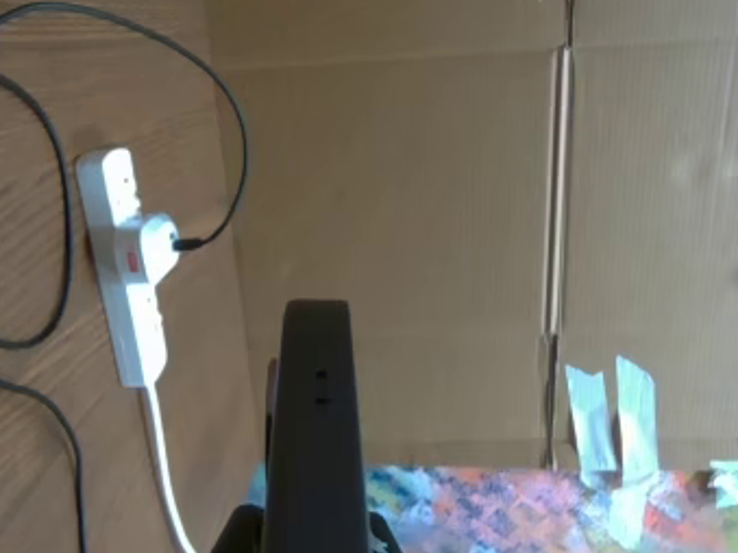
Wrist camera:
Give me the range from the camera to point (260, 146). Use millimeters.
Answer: Approximately 942 mm.
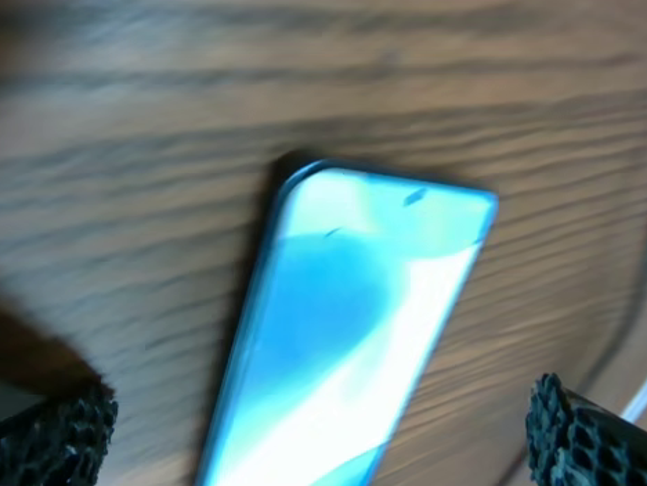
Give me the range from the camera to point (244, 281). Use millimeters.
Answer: Approximately 105 mm.
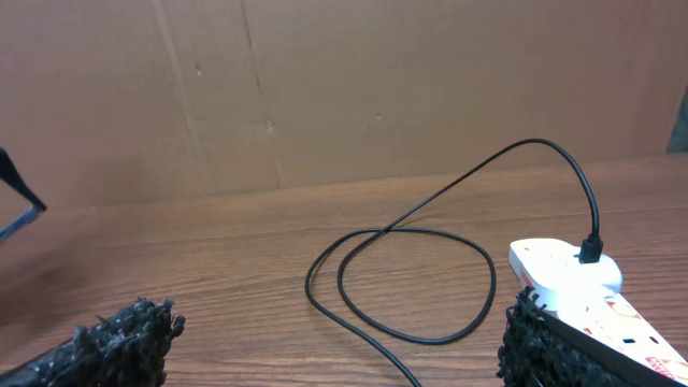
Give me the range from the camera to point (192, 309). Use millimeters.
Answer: Approximately 389 mm.
